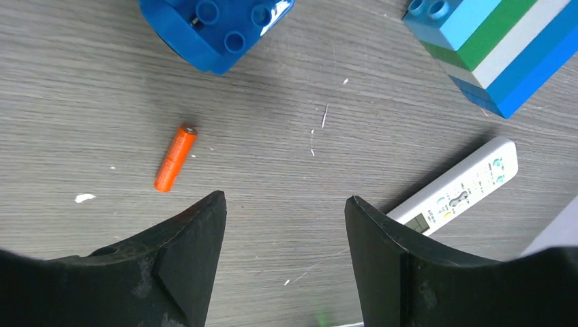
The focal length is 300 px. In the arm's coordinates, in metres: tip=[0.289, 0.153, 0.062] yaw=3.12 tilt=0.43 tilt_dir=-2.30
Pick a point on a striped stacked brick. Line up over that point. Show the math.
Striped stacked brick: pixel (501, 48)
Where the gripper would land: (263, 149)
Offset right in the picture ≈ 0.130 m
Offset up in the picture ≈ 0.063 m
Picture right, in the arm's axes = (cos(yaw), sin(yaw)) = (cos(3.12), sin(3.12)) = (-1.000, 0.022)
Picture up, in the arm's axes = (-sin(yaw), cos(yaw)) = (-0.022, -1.000)
Move = offset right × picture right + offset up × picture up = 0.130 × (-1.000, 0.022) + 0.063 × (-0.022, -1.000) = (-0.131, -0.060) m
Goal = tip + move = (0.289, 0.153) + (-0.131, -0.060) = (0.158, 0.093) m
Length of the move = √((-0.131)² + (-0.060)²) = 0.144 m
Already lined up (within 0.02 m)? 0.144 ≥ 0.02, so no
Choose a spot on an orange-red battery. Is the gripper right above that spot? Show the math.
Orange-red battery: pixel (175, 157)
Where the gripper would land: (263, 149)
Offset right in the picture ≈ -0.053 m
Offset up in the picture ≈ 0.007 m (measured in the arm's xy plane; from this camera angle, the point appears below the landing spot)
Picture right, in the arm's axes = (cos(yaw), sin(yaw)) = (cos(3.12), sin(3.12)) = (-1.000, 0.022)
Picture up, in the arm's axes = (-sin(yaw), cos(yaw)) = (-0.022, -1.000)
Move = offset right × picture right + offset up × picture up = -0.053 × (-1.000, 0.022) + 0.007 × (-0.022, -1.000) = (0.053, -0.008) m
Goal = tip + move = (0.289, 0.153) + (0.053, -0.008) = (0.342, 0.145) m
Length of the move = √(0.053² + (-0.008)²) = 0.054 m
Lined up (within 0.02 m)? 0.054 ≥ 0.02, so no
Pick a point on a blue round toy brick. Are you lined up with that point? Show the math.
Blue round toy brick: pixel (215, 27)
Where the gripper would land: (263, 149)
Offset right in the picture ≈ -0.023 m
Offset up in the picture ≈ 0.077 m
Picture right, in the arm's axes = (cos(yaw), sin(yaw)) = (cos(3.12), sin(3.12)) = (-1.000, 0.022)
Picture up, in the arm's axes = (-sin(yaw), cos(yaw)) = (-0.022, -1.000)
Move = offset right × picture right + offset up × picture up = -0.023 × (-1.000, 0.022) + 0.077 × (-0.022, -1.000) = (0.021, -0.078) m
Goal = tip + move = (0.289, 0.153) + (0.021, -0.078) = (0.310, 0.075) m
Length of the move = √(0.021² + (-0.078)²) = 0.081 m
Lined up (within 0.02 m)? 0.081 ≥ 0.02, so no
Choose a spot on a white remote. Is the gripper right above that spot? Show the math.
White remote: pixel (457, 187)
Where the gripper would land: (263, 149)
Offset right in the picture ≈ 0.155 m
Offset up in the picture ≈ -0.051 m
Picture right, in the arm's axes = (cos(yaw), sin(yaw)) = (cos(3.12), sin(3.12)) = (-1.000, 0.022)
Picture up, in the arm's axes = (-sin(yaw), cos(yaw)) = (-0.022, -1.000)
Move = offset right × picture right + offset up × picture up = 0.155 × (-1.000, 0.022) + (-0.051) × (-0.022, -1.000) = (-0.154, 0.054) m
Goal = tip + move = (0.289, 0.153) + (-0.154, 0.054) = (0.135, 0.207) m
Length of the move = √((-0.154)² + 0.054²) = 0.163 m
Lined up (within 0.02 m)? 0.163 ≥ 0.02, so no
